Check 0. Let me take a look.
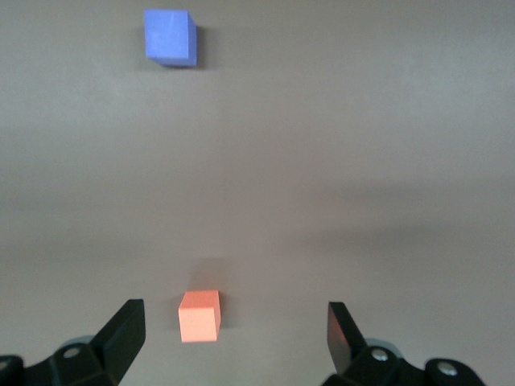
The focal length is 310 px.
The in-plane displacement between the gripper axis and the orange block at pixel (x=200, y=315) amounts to 8.5 cm left and 18.2 cm down.
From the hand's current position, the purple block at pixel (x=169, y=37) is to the left.
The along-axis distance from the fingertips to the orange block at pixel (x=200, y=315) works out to 33.5 cm.
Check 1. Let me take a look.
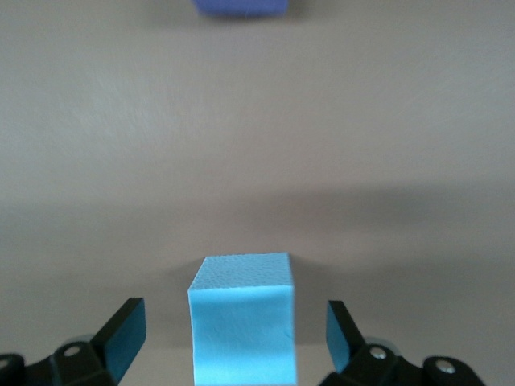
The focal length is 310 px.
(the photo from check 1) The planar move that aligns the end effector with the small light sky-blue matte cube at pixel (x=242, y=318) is 0.2 cm right and 0.2 cm down.
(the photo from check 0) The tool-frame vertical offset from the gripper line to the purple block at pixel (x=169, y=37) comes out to 24.0 cm up.
